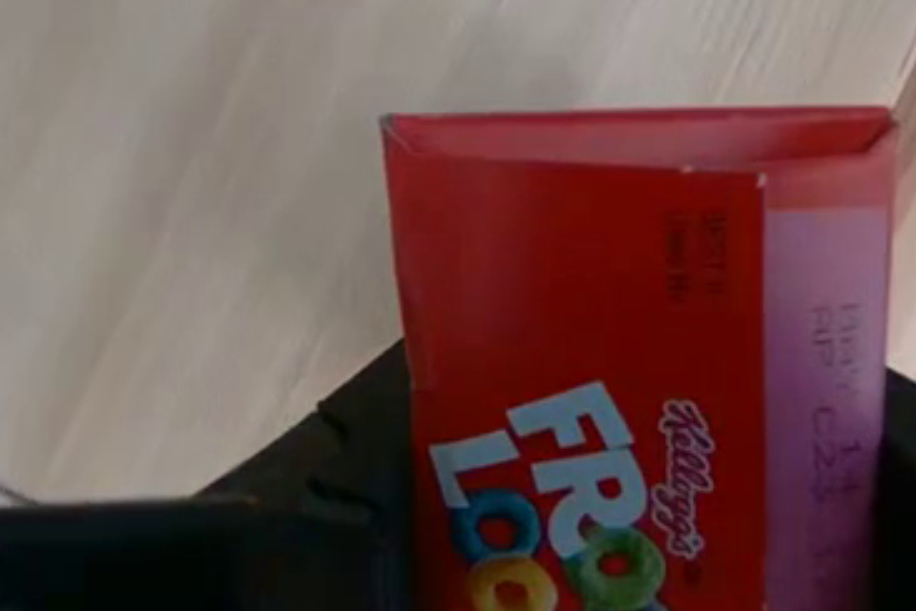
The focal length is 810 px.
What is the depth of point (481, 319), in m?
0.068
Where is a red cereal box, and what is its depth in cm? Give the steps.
Position in the image: (639, 251)
Opposite edges: (414, 380), (882, 380)
Apparent size = 882 - 414 = 468 px
Physical size ≈ 3.9 cm
Distance from the camera = focal length × physical size / apparent size = 810 × 3.9 / 468 = 6.8 cm
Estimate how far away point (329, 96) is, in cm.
20.0
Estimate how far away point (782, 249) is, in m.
0.062
